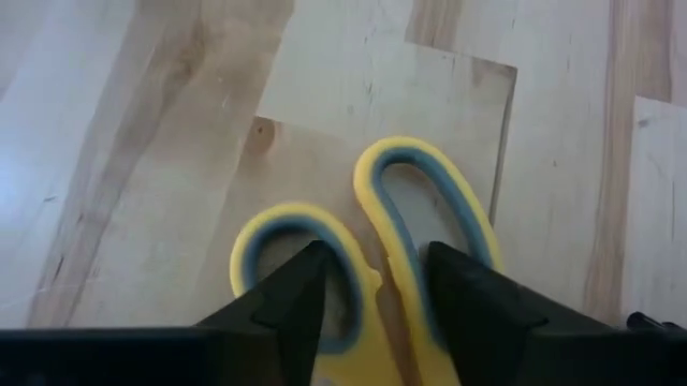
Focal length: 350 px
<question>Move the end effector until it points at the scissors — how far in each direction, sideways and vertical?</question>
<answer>Slide 8 mm left and 17 mm down.</answer>
